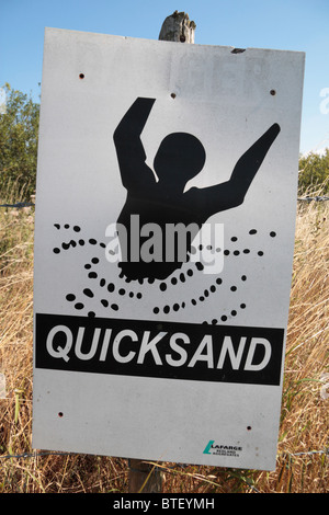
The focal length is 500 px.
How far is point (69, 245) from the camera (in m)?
0.713
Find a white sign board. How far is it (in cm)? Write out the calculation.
Pixel: (128, 259)
Edge pixels: (158, 459), (168, 42)
Span in pixels = √((168 − 158)² + (459 − 42)²) = 417 px
Physical span ≈ 59.0 cm
Distance from the camera = focal length × physical span ÷ span in pixels = 500 × 59.0 ÷ 417 = 70.7 cm
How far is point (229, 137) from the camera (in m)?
0.697
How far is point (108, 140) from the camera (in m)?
0.700
